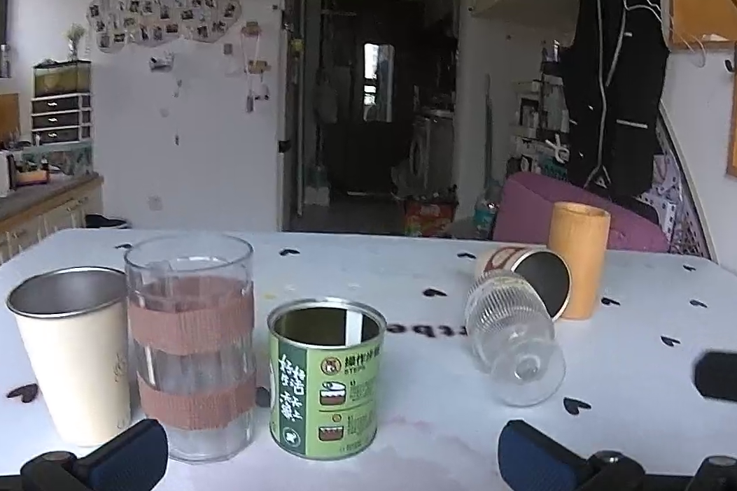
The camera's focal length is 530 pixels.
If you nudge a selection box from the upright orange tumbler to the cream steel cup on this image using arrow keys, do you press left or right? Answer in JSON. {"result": "left"}
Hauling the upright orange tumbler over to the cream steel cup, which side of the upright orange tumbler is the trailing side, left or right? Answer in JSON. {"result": "right"}
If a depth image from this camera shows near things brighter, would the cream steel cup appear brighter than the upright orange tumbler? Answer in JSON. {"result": "yes"}
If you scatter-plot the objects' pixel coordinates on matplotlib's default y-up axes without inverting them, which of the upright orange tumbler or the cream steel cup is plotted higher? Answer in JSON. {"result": "the cream steel cup"}
